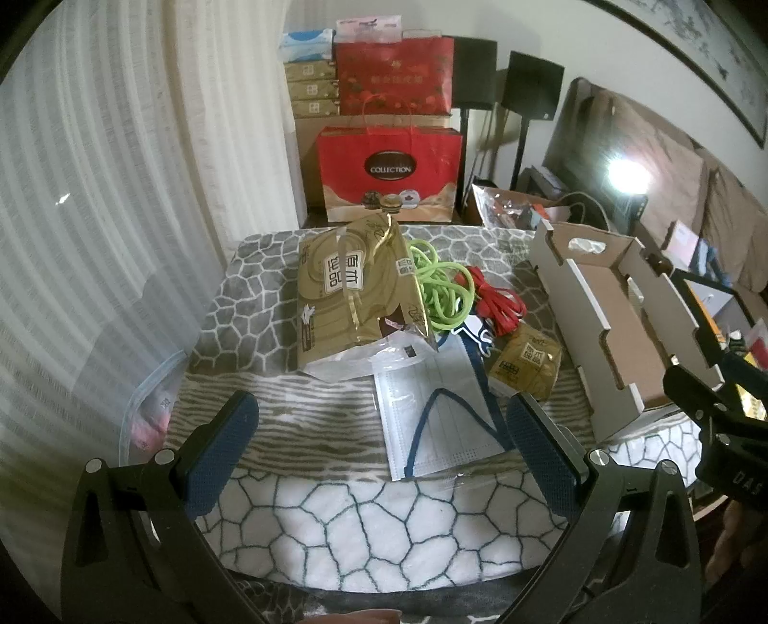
The physical width of the big gold bag at pixel (350, 293) comes out to 96mm.
The mask pack at pixel (440, 416) is at a depth of 218mm.
Out of the small gold bag at pixel (525, 366) and the table at pixel (384, 532), closest to the camera is the table.
From the table at pixel (384, 532) to the big gold bag at pixel (350, 293) it is 173mm.
